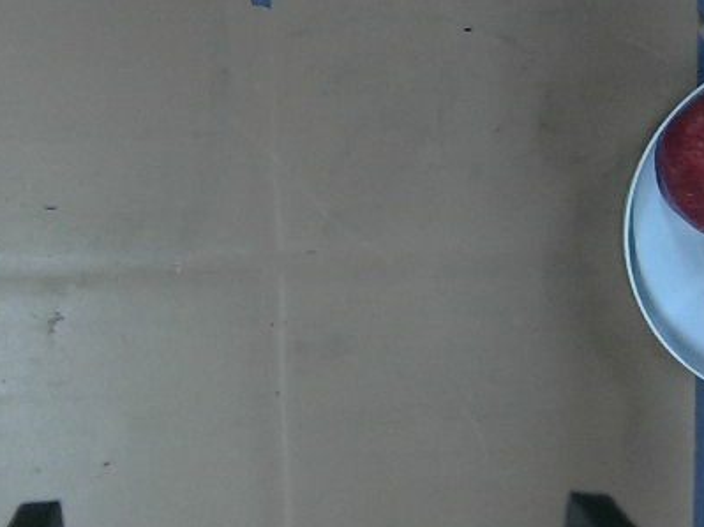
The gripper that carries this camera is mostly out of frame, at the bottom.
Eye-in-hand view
Input: Figure out whether the plate at column 678, row 267 lies left or right of the hand. Tell me briefly.
Output: Right, as far as I can tell.
Input: How far is the plate at column 678, row 267 displaced vertically from the end effector's aim, in the end effector frame? Tell me briefly.
Output: 0.7 centimeters up relative to the gripper axis.
Input: would 10 centimeters of forward travel leave the gripper short of the plate at column 678, row 267
Yes or no?
Output: Yes
